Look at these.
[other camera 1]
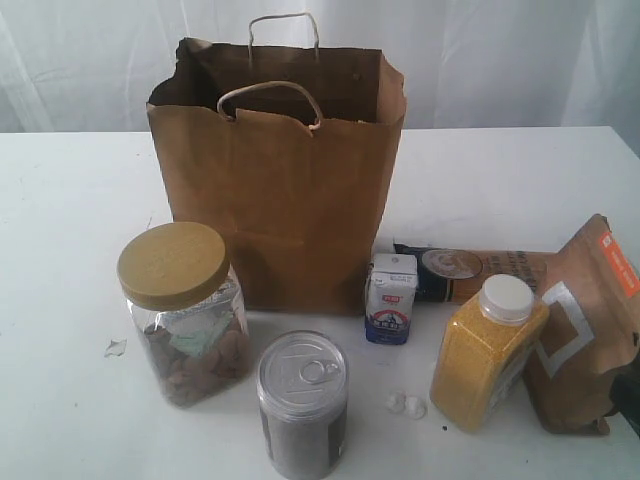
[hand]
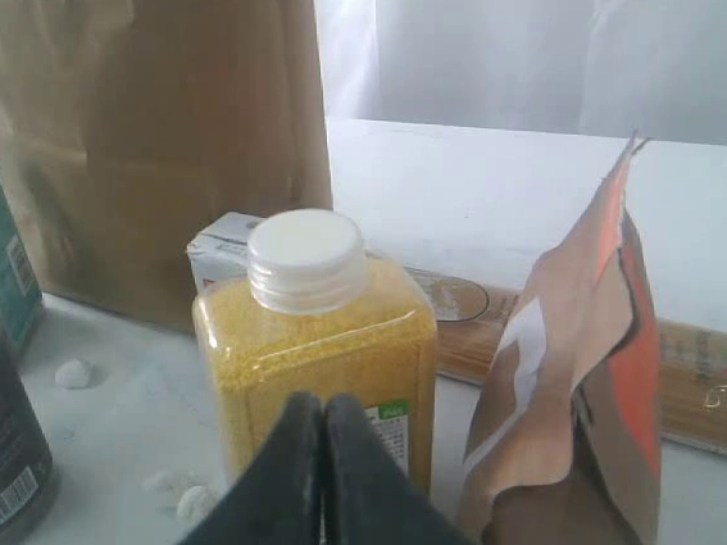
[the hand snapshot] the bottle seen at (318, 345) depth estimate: 21.2 cm.
